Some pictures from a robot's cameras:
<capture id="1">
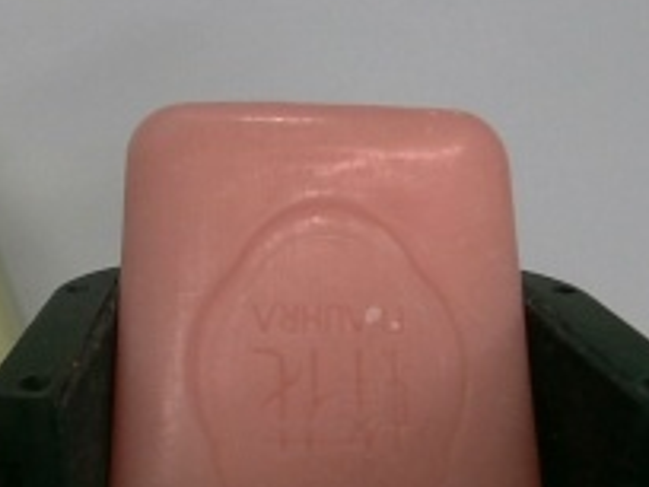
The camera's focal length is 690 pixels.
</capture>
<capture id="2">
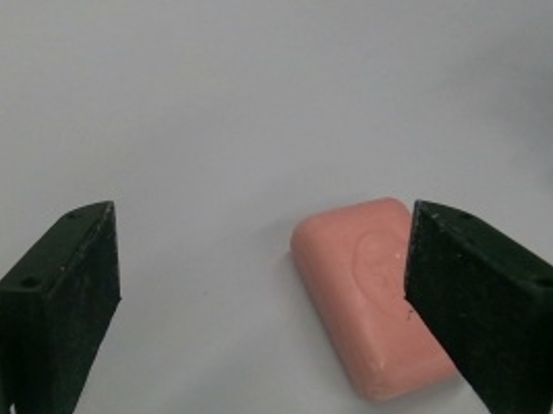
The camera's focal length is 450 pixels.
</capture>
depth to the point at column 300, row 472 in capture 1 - 0.075 metres
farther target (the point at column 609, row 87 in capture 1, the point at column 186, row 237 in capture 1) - The point at column 609, row 87 in capture 1
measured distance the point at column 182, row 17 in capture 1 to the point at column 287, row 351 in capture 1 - 0.190 metres
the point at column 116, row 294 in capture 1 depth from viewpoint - 0.087 metres
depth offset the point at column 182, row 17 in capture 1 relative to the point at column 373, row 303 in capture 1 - 0.157 metres
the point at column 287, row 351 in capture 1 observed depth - 0.079 metres
